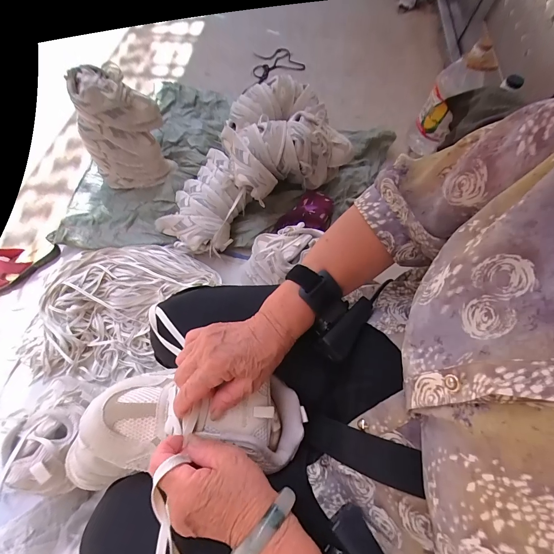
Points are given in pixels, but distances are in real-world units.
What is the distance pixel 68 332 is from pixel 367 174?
999 millimetres

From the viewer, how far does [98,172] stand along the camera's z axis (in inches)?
40.97

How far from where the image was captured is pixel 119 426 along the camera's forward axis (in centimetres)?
30.5

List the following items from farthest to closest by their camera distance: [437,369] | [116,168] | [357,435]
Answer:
[116,168] > [357,435] > [437,369]

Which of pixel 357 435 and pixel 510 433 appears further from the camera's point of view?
pixel 357 435

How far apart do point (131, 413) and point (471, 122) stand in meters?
1.032

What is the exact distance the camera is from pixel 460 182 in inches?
9.40

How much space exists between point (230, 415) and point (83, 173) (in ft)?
3.580

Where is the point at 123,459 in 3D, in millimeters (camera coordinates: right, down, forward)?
(-156, 186, 310)

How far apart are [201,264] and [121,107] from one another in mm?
481

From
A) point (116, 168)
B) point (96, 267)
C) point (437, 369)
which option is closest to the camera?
point (437, 369)

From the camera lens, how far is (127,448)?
1.010 feet

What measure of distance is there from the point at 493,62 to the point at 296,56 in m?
0.940

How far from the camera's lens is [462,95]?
38.54 inches

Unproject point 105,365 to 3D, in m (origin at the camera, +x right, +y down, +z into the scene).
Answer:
(-0.419, 0.216, 0.743)

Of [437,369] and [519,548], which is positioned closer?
[519,548]

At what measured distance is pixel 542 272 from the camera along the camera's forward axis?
0.170 metres

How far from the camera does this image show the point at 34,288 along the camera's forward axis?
2.804 feet

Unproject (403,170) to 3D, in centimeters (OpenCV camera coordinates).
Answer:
(11.9, -10.1, 28.8)

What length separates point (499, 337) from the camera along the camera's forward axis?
17.8 centimetres

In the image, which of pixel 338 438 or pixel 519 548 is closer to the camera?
pixel 519 548

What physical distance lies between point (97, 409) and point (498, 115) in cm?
107.5

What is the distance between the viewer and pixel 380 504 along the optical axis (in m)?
0.248
